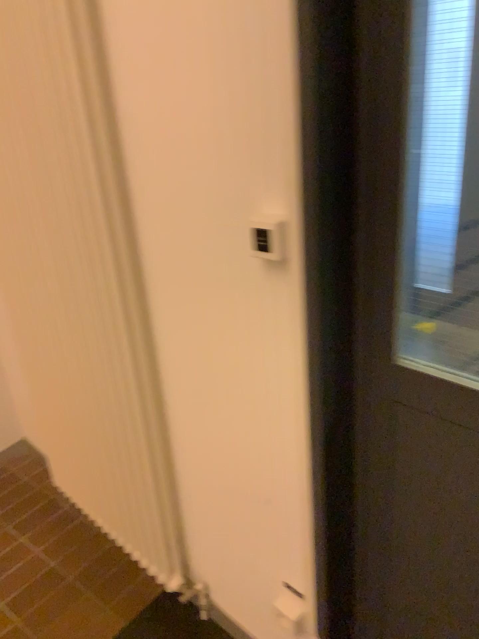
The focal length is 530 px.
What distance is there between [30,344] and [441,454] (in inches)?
51.2

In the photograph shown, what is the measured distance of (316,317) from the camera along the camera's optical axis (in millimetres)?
977

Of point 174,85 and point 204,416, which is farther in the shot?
point 204,416

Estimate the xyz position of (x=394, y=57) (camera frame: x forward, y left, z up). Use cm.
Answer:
(79, -23, 38)

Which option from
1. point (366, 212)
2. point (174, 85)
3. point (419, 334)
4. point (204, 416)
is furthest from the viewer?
point (204, 416)

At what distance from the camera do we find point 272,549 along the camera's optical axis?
132 centimetres

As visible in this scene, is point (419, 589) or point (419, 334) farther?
point (419, 589)

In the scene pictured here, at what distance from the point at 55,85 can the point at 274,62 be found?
57 cm

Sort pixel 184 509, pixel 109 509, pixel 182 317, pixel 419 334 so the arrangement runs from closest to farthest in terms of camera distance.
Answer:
pixel 419 334 < pixel 182 317 < pixel 184 509 < pixel 109 509

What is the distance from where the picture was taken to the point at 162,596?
1.77 metres

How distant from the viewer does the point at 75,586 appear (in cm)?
184

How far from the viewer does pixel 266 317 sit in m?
1.04

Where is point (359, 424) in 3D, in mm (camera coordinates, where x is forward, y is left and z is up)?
(1011, -230, -212)

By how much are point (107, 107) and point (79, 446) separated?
115 centimetres

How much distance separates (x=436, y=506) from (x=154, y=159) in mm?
895

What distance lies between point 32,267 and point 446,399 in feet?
3.70

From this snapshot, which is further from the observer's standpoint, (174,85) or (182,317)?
(182,317)

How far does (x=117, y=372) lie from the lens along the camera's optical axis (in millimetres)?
1438

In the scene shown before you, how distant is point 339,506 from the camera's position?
1208mm

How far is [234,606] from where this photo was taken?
1598 millimetres

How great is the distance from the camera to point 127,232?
124 centimetres

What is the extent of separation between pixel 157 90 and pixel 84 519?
5.60ft

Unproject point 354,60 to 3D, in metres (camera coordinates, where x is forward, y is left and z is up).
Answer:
(0.83, -0.18, 0.39)
